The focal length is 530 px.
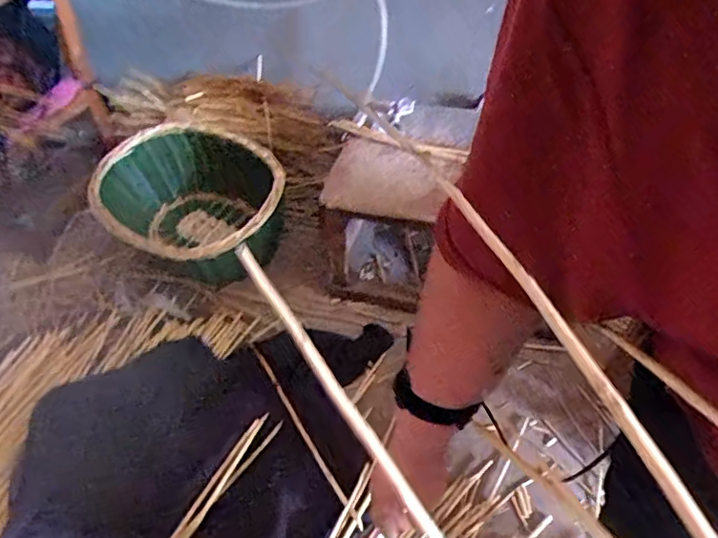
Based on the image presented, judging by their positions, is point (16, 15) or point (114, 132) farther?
point (114, 132)

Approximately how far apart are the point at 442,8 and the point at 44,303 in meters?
1.02

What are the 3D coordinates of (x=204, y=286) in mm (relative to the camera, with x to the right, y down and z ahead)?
(-309, 35, 1070)

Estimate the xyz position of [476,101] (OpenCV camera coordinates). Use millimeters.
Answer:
(238, -339, 1080)

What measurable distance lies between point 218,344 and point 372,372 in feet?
0.91

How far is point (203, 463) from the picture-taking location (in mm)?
767

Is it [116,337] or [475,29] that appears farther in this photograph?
[475,29]

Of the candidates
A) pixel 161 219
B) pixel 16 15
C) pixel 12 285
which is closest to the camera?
pixel 16 15

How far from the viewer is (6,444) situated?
79.4cm

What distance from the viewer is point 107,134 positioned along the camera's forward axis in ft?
4.21

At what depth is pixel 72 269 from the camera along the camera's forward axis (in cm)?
113.2

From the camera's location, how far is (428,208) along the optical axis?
809mm

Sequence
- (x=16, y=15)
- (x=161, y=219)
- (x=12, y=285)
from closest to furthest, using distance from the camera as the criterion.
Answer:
(x=16, y=15) < (x=12, y=285) < (x=161, y=219)

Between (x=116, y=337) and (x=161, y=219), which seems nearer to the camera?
(x=116, y=337)

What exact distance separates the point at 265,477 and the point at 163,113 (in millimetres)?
987

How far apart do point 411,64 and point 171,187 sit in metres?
0.62

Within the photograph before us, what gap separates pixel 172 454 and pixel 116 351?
0.27 meters

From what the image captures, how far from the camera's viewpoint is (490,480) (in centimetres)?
74.9

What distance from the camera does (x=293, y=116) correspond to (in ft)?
4.06

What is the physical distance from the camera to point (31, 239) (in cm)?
121.2

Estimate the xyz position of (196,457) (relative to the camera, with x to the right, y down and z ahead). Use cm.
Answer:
(-23.4, 27.1, 76.8)

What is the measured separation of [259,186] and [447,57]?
21.22 inches

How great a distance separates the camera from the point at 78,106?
1111 millimetres
